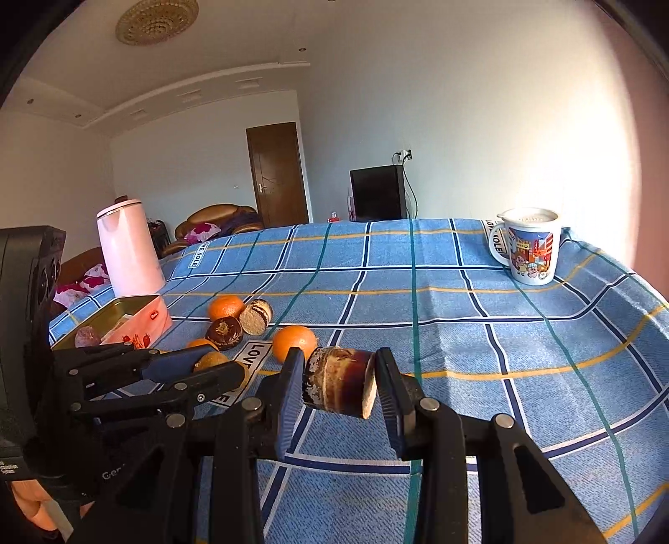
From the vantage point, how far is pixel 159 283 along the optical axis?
48.3cm

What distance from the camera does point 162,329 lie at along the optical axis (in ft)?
0.984

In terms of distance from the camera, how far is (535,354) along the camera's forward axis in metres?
0.179

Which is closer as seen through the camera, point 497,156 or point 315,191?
point 497,156

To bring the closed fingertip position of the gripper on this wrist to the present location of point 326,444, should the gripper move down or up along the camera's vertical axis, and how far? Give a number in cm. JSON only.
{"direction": "down", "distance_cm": 6.4}

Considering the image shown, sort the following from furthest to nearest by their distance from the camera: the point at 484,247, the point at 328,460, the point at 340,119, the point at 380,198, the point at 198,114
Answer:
the point at 198,114 → the point at 340,119 → the point at 380,198 → the point at 484,247 → the point at 328,460

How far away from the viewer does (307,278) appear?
1.344 ft

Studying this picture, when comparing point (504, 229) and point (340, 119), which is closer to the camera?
point (504, 229)

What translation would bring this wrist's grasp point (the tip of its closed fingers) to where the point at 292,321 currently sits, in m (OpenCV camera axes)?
(-0.055, 0.002, 0.169)

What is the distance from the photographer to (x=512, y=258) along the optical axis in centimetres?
31.3

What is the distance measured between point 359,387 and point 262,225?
3.667m

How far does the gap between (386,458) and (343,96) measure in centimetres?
294.9

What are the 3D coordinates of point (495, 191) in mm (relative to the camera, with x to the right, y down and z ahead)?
(774, -476, 1026)

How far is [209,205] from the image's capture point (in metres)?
3.816

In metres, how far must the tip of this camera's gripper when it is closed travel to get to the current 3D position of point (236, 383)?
0.070

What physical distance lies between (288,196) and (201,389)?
4660 millimetres

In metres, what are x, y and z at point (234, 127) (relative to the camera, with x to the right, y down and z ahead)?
(-1.765, -2.759, 3.524)

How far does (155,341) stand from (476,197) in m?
1.429

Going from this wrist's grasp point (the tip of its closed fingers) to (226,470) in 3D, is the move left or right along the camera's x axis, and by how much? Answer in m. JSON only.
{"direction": "left", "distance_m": 0.028}

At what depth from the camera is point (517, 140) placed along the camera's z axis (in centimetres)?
78.8

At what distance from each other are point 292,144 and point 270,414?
482.5cm

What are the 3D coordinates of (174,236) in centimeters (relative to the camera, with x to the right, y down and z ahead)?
(-266.5, -85.4, 354.5)

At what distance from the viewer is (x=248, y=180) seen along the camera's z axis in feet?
13.038

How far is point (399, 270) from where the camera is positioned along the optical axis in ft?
1.287

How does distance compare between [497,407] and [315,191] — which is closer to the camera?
[497,407]

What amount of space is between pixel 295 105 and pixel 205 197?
2308 mm

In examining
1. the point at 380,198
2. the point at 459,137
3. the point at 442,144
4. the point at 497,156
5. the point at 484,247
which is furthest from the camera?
the point at 380,198
